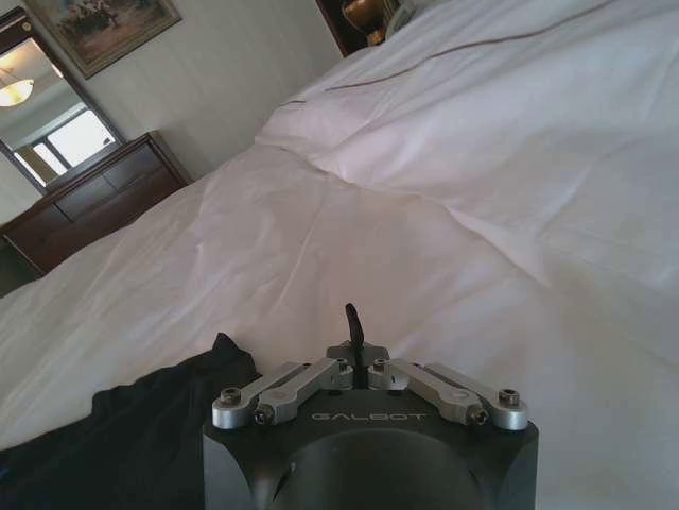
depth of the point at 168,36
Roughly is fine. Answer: 2910 millimetres.
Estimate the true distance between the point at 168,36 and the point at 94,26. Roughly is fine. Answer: 458 millimetres.
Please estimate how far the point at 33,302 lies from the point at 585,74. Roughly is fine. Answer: 1165 millimetres.
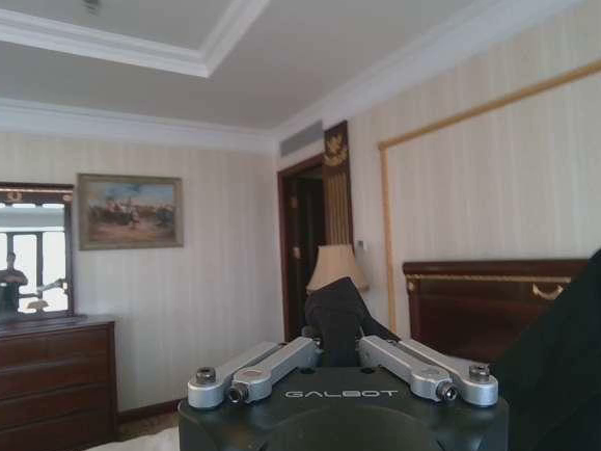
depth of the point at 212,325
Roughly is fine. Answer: 3587 millimetres.
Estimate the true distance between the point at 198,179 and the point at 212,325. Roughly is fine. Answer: 1296 millimetres.
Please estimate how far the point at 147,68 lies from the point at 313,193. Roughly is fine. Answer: 1822 millimetres.
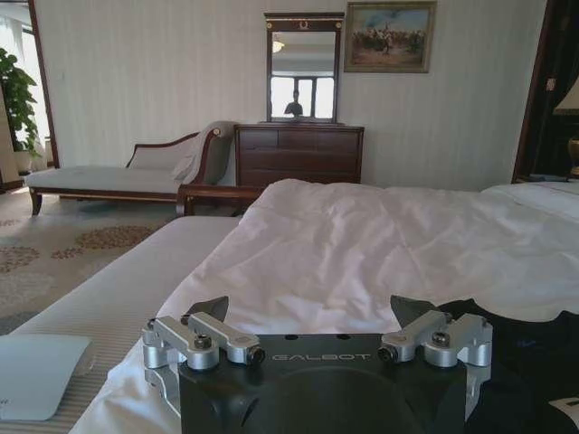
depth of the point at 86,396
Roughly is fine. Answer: 634 millimetres.
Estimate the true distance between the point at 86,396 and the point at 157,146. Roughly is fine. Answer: 3339 millimetres.
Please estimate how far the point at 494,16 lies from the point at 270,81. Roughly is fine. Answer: 2085 millimetres.
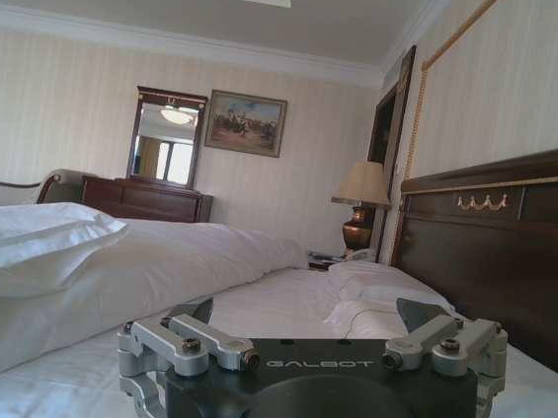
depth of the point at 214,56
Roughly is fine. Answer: 4045 millimetres.
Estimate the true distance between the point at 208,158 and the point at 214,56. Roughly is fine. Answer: 1055 millimetres.
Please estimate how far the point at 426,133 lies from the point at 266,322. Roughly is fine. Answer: 1630 millimetres.
